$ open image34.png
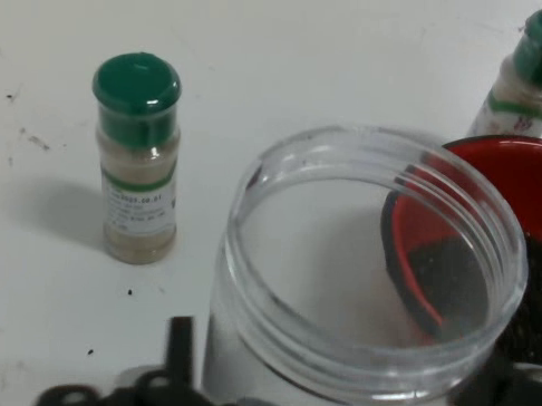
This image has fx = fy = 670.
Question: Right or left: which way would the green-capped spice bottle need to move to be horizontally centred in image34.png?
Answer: Right.

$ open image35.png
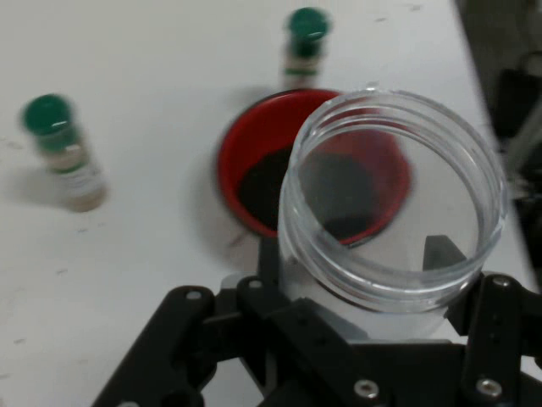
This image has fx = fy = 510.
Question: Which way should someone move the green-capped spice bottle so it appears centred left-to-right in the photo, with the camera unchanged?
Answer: Right.

